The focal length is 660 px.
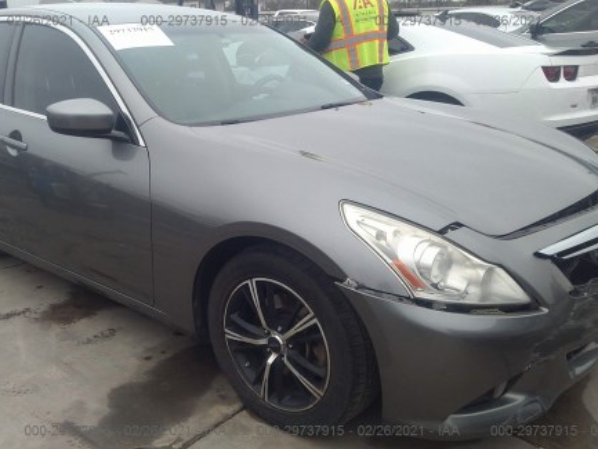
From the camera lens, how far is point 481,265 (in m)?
2.06

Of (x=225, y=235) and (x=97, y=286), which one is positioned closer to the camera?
(x=225, y=235)

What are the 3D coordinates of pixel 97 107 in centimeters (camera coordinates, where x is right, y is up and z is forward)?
(-84, 49, 271)

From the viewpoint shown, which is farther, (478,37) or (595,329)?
(478,37)

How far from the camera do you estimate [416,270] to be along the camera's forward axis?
2.06 meters

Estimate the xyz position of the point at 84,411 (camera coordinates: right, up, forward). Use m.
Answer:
(-0.88, -0.77, 2.63)

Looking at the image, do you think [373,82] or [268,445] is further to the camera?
[373,82]

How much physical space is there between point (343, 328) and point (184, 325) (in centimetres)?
85

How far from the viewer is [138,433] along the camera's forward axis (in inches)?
98.3

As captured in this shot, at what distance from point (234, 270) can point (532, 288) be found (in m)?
1.02

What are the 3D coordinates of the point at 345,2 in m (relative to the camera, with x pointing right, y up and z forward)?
(0.36, 1.75, 5.37)

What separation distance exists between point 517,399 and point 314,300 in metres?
0.72

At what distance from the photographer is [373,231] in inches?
84.4

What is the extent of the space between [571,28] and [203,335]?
7.68m

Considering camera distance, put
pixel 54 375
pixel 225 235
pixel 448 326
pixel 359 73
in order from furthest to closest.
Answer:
pixel 359 73
pixel 54 375
pixel 225 235
pixel 448 326

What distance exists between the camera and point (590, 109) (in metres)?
6.03

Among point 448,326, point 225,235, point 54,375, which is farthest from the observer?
point 54,375

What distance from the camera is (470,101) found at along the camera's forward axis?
19.1 ft

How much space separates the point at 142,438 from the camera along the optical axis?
2.46 meters

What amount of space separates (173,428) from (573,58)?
4948 mm

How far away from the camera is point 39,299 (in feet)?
12.1

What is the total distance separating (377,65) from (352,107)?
7.96 ft

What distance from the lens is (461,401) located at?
2089 mm
